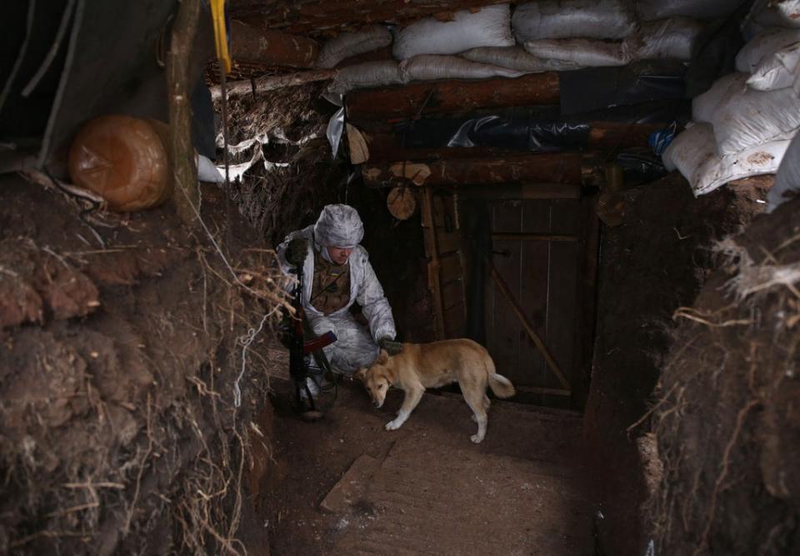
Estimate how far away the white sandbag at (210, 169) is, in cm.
328.9
